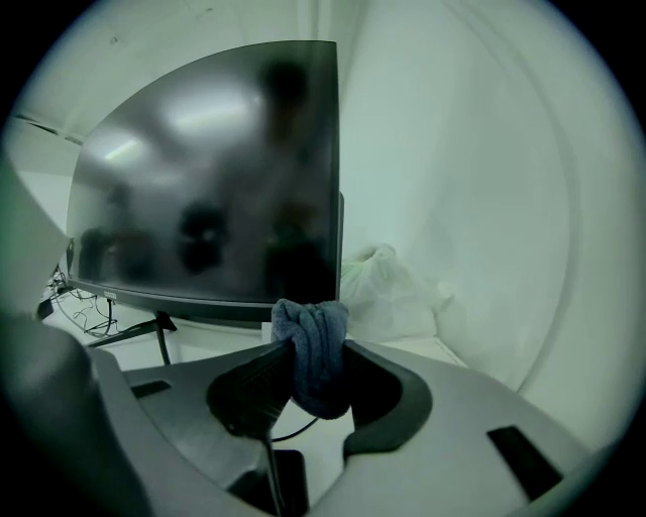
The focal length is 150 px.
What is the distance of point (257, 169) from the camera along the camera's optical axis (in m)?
0.109

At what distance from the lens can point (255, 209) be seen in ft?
0.378

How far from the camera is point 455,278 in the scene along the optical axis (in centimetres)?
24.3

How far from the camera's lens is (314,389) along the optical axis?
0.288 feet

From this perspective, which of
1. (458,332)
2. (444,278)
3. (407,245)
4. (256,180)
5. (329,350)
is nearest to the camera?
(329,350)

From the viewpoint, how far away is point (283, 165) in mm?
110

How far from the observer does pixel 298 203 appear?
11.8 cm

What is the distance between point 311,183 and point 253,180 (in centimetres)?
4.8

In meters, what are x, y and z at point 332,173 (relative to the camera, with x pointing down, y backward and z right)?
(-0.074, -0.115, 0.008)

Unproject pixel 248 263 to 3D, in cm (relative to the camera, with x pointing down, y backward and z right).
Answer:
(0.0, -11.9, -6.1)

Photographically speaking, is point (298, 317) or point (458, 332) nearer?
point (298, 317)

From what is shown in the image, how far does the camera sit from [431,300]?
263mm

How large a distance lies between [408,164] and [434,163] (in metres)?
0.134

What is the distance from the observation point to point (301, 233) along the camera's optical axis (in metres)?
0.123

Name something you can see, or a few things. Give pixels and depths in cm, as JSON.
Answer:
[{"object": "cloth", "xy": [316, 376], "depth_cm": 8.9}]

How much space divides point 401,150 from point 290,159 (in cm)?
53.4

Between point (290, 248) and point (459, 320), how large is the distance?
325 millimetres

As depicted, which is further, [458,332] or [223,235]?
[458,332]
